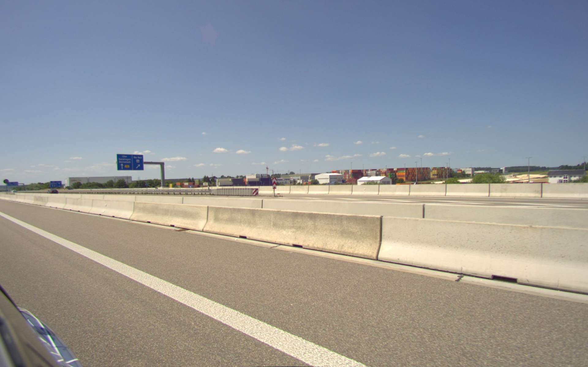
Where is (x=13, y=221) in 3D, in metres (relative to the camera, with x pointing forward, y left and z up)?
(14.91, 13.48, -1.84)

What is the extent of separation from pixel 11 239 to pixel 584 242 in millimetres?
13384

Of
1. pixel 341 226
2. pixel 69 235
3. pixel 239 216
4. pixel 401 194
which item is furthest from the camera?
pixel 401 194

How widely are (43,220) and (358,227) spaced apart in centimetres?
1587

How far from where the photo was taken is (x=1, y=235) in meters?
9.95

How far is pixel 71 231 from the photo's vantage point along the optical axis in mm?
10614

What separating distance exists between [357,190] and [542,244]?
104 feet

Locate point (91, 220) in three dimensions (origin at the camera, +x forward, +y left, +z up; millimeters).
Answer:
(14343, 9298, -1742)

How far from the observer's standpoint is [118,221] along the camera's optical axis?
1365 centimetres

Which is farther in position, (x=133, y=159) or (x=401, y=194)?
(x=133, y=159)

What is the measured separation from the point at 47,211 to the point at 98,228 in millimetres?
13395

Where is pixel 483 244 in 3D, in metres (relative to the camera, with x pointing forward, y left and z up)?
(4.79, -3.04, -0.95)

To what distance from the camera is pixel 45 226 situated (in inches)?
491

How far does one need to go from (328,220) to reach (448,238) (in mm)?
2449

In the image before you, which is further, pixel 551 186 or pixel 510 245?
pixel 551 186

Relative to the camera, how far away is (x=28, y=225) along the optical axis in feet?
41.9

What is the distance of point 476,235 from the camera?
4.86m

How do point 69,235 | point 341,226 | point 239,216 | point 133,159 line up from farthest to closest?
point 133,159, point 69,235, point 239,216, point 341,226

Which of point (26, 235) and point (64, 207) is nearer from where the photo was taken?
point (26, 235)

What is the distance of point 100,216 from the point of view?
16.3 meters

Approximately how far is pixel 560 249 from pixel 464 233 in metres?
1.17

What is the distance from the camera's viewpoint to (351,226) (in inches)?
250

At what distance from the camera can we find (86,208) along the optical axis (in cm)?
1845
